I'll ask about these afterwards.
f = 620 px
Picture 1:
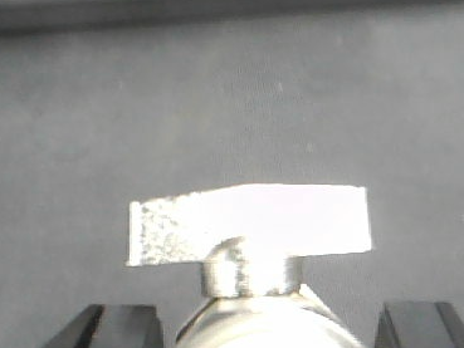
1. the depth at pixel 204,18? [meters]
~0.898 m.
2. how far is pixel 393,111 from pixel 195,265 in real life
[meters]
~0.311 m.
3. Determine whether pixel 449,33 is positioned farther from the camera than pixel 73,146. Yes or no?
Yes.
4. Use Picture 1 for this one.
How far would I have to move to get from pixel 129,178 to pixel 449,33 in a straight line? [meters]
~0.472 m.
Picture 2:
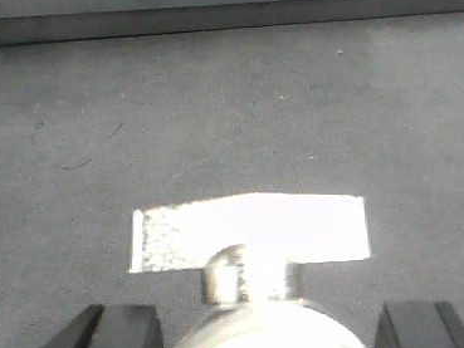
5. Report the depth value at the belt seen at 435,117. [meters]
~0.714 m.
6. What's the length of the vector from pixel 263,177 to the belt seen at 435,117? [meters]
~0.222 m.
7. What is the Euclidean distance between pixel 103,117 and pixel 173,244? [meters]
~0.631 m.
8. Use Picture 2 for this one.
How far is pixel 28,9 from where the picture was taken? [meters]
~0.896 m.
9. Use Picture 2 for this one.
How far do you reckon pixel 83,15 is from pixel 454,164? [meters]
~0.563 m.
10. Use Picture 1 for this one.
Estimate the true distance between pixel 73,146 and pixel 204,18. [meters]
~0.304 m.
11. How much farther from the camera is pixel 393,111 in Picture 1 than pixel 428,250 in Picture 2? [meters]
0.147 m.
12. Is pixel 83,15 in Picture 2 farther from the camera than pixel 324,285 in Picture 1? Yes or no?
Yes.
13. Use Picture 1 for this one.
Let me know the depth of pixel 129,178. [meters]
~0.661 m.
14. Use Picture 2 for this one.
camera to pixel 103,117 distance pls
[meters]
~0.763 m.
